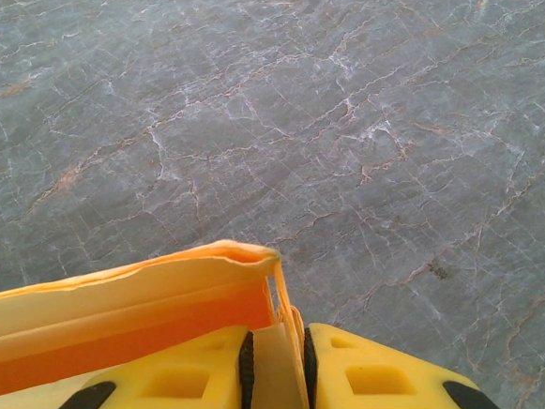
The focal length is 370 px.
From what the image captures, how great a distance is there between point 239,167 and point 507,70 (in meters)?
0.21

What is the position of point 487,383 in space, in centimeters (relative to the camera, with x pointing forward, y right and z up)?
(17.8, 10.6, -8.8)

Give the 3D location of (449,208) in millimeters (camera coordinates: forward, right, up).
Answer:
(220, 108, -3)

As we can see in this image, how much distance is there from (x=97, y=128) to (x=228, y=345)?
229 mm

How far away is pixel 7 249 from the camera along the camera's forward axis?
0.22m

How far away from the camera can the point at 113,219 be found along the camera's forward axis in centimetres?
22.6

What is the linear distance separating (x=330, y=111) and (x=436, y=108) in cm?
7.5

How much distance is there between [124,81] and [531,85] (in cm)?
30.1

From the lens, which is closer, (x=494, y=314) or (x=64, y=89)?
(x=494, y=314)

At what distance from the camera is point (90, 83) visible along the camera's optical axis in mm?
278

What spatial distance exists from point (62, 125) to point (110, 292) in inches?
8.62

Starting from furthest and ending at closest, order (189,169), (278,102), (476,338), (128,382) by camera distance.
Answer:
(278,102) > (189,169) > (476,338) > (128,382)

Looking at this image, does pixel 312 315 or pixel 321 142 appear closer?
pixel 312 315

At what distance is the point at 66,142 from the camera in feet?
0.83

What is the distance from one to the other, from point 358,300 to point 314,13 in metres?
0.24

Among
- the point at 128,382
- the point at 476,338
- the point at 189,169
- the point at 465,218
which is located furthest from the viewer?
the point at 189,169

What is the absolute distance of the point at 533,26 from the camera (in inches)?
11.33

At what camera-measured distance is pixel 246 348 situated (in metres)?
0.08

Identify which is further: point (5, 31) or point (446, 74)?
point (5, 31)

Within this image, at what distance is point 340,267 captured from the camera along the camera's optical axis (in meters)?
0.21

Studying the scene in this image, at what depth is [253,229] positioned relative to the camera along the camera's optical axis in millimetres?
220

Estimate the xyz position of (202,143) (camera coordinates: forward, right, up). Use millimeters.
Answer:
(249, -47, 41)

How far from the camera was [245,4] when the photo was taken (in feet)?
1.02
